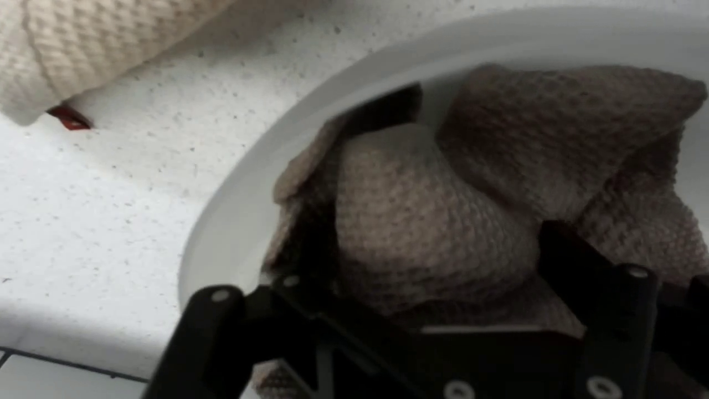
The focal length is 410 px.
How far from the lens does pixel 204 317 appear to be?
10.0 centimetres

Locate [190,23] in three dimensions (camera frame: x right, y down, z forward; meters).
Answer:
(-0.049, -0.052, 0.120)

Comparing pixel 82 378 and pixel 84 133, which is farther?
pixel 82 378

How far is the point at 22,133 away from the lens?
0.626ft

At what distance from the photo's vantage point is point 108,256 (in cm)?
24.5

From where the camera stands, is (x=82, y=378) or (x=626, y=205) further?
(x=82, y=378)

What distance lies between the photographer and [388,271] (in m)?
0.121

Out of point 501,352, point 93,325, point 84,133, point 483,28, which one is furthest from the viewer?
point 93,325

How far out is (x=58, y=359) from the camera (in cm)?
34.4

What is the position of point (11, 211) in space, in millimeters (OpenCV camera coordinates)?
(-192, 6, 227)

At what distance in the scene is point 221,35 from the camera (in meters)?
0.153

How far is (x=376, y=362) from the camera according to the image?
8.0cm

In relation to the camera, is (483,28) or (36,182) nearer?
(483,28)

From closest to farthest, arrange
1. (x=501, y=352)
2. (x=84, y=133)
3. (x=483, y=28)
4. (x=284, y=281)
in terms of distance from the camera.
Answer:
(x=501, y=352) → (x=284, y=281) → (x=483, y=28) → (x=84, y=133)

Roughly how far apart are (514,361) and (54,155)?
0.219 meters

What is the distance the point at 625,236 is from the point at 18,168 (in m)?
0.276

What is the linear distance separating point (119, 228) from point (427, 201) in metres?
0.188

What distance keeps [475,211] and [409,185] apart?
2.2 cm

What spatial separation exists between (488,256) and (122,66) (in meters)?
0.130

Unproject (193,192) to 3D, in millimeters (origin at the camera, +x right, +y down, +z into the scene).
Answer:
(-82, -4, 203)

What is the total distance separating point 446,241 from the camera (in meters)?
0.117

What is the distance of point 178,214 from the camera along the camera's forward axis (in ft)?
0.702
